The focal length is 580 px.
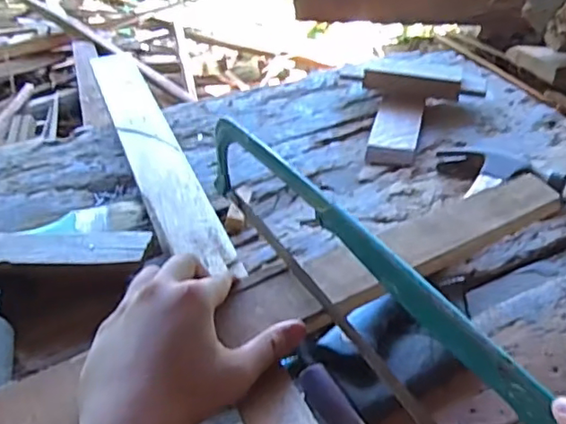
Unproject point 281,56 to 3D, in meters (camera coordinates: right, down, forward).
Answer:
(-0.006, -0.580, 2.158)

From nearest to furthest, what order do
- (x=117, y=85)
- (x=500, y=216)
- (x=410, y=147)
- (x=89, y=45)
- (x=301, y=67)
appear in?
(x=500, y=216)
(x=410, y=147)
(x=117, y=85)
(x=89, y=45)
(x=301, y=67)

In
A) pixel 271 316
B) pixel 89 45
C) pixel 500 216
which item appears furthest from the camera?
pixel 89 45

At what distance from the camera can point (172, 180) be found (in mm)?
609

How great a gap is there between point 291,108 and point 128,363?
0.490 metres

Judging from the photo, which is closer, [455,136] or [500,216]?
[500,216]

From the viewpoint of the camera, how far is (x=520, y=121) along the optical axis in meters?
0.727

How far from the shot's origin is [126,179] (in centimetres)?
66.7

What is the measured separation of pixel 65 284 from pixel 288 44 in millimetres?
2013

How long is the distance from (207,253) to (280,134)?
0.248 m

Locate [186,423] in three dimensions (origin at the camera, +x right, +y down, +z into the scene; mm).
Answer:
(-56, 123, 339)

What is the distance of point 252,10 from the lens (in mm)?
2504

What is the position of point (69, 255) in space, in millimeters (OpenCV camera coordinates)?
(-190, 39, 520)

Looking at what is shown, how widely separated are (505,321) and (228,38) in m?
2.071

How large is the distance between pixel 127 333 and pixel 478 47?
2521mm

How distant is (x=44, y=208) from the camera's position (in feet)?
2.055

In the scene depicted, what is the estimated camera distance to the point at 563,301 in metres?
0.506

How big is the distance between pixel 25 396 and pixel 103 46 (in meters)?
1.471

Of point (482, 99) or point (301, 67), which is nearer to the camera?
point (482, 99)

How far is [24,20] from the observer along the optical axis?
6.407 ft

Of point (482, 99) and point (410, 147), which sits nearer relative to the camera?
point (410, 147)

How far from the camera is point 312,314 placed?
41.5cm

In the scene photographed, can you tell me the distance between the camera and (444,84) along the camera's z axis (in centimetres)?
74.8
